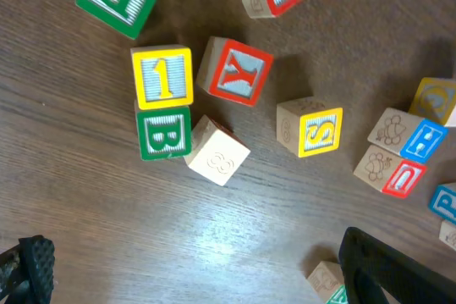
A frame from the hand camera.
**Tell me the end-effector-frame translation to the green cube at (164,124). In centimeters, please. A rough figure will do.**
Left by 1 centimeter, up by 2 centimeters, forward by 8 centimeters

**Whether the pale yellow-edged cube at (218,155) is to the gripper's right.
A. No
B. Yes**
B

**How far in front of the tool tip does the pale yellow-edged cube at (218,155) sit along the gripper's axis, ignoring sideways offset?
A. 12 centimeters
B. 27 centimeters
C. 18 centimeters
D. 8 centimeters**
D

